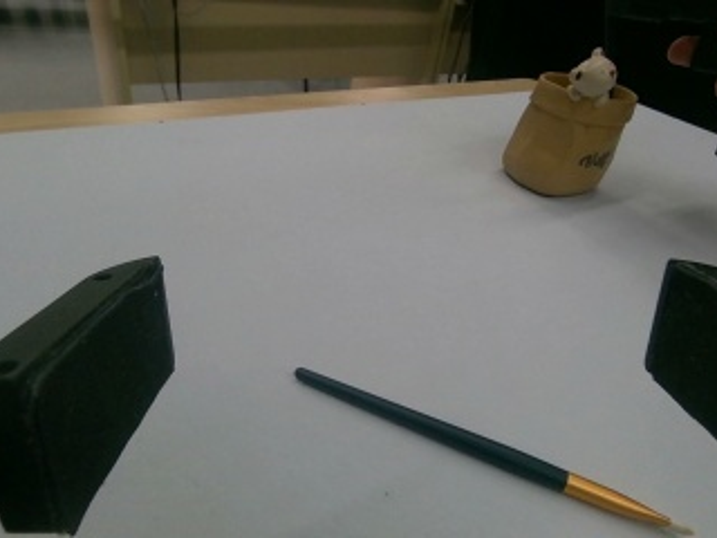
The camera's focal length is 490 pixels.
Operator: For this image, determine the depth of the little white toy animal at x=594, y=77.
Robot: Approximately 32.2 centimeters.
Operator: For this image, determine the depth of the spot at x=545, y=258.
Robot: Approximately 30.8 centimeters.
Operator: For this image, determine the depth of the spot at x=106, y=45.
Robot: Approximately 149.0 centimeters.
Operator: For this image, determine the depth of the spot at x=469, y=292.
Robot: Approximately 26.9 centimeters.
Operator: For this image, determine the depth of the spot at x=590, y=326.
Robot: Approximately 25.9 centimeters.
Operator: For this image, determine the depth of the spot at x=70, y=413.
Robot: Approximately 6.2 centimeters.
